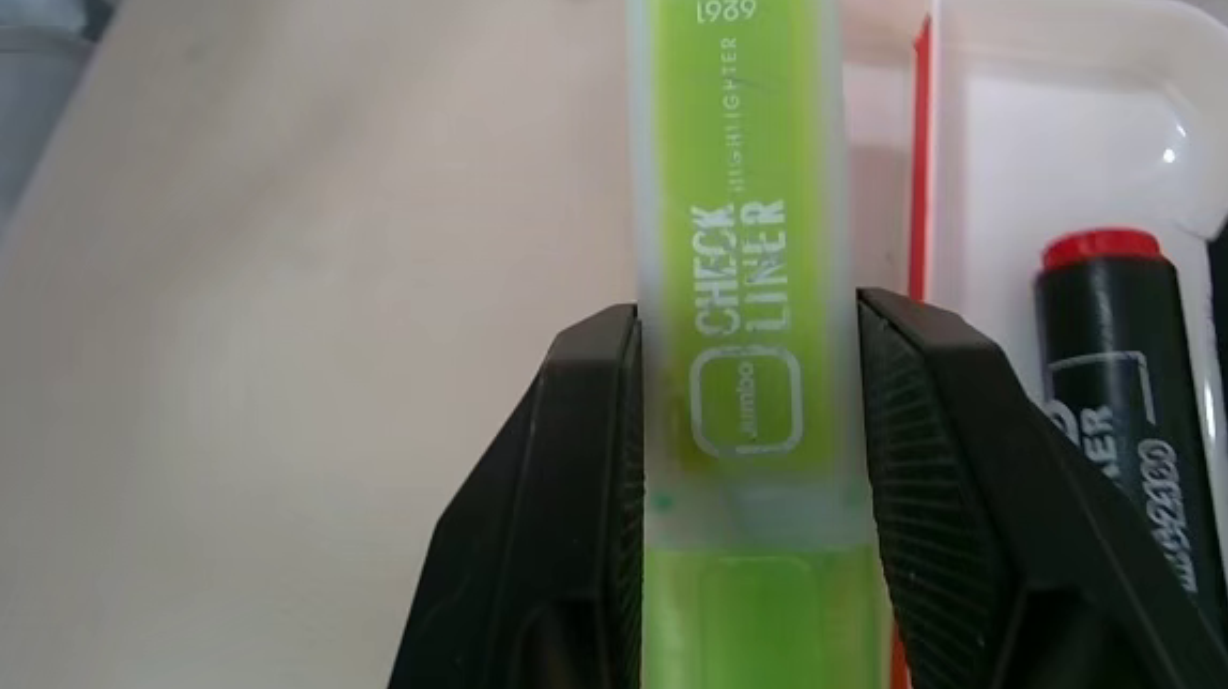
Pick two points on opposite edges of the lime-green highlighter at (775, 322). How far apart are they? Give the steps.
Actual size ≈ 2.3 cm
Edges: (643, 326), (855, 321)
Size in the image = √((855 − 643)² + (326 − 321)²) = 212 px
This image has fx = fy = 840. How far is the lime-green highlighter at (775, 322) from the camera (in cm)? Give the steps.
Depth = focal length × actual size ÷ size in the image = 840 × 2.3 ÷ 212 = 9.1 cm
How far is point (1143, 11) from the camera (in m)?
0.150
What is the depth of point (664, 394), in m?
0.089
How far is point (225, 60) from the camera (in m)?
0.165
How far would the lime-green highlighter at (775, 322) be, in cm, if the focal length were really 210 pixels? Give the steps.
Depth = focal length × actual size ÷ size in the image = 210 × 2.3 ÷ 212 = 2.3 cm
